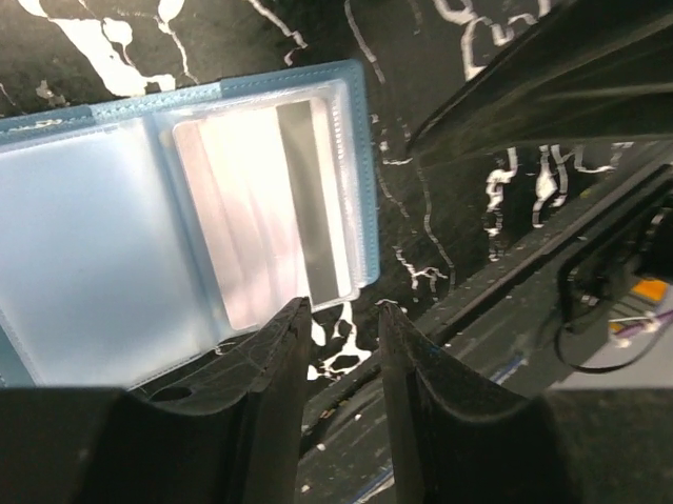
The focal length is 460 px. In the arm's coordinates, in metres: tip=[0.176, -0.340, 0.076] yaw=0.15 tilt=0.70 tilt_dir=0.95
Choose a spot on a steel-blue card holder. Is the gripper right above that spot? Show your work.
Steel-blue card holder: pixel (64, 262)
Spot straight below the gripper: (280, 257)
Gap right in the image ≈ -0.076 m
Gap up in the image ≈ 0.014 m
Image right, in the arm's axes = (cos(yaw), sin(yaw)) = (cos(0.15), sin(0.15)) = (0.989, 0.149)
Image up, in the arm's axes = (-sin(yaw), cos(yaw)) = (-0.149, 0.989)
Move = gap right * image right + gap up * image up = -0.076 * (0.989, 0.149) + 0.014 * (-0.149, 0.989) = (-0.077, 0.003) m
New position = tip + move = (0.176, -0.340) + (-0.077, 0.003) = (0.099, -0.337) m
Distance to move = sqrt((-0.077)^2 + 0.003^2) = 0.077 m
Lined up (within 0.02 m)? 0.077 >= 0.02, so no
